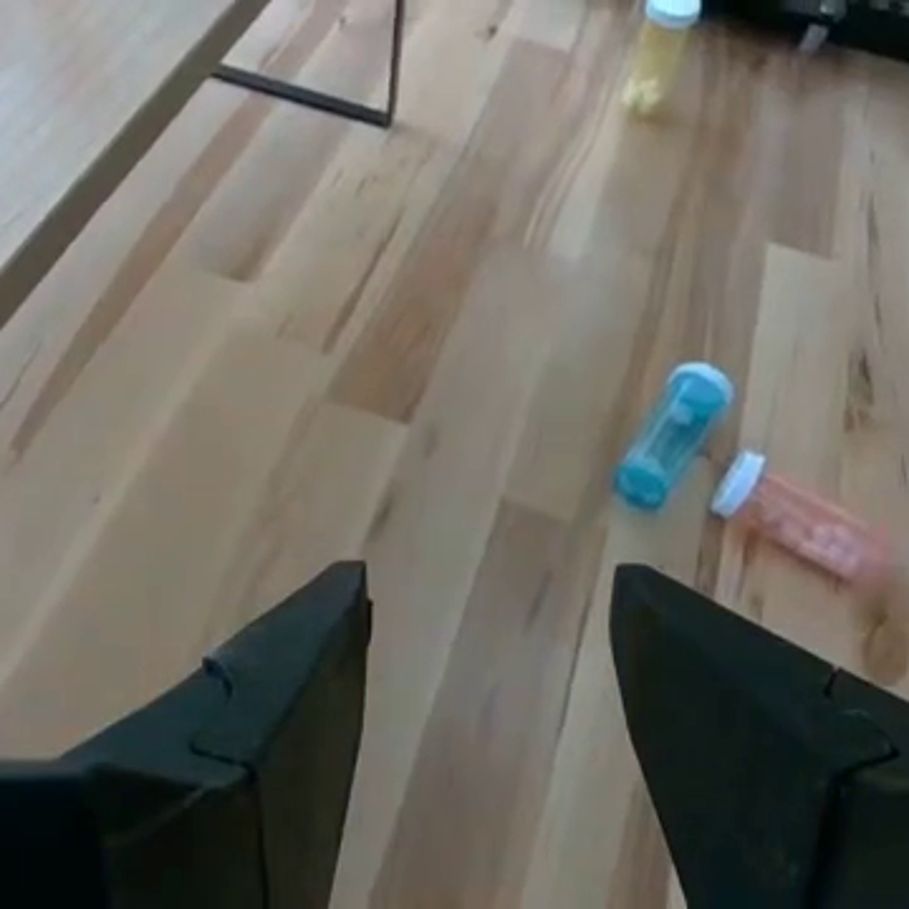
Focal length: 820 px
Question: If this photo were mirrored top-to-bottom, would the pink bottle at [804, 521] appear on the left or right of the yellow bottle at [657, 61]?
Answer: right

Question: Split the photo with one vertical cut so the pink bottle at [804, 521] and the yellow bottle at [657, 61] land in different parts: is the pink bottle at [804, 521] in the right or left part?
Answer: right

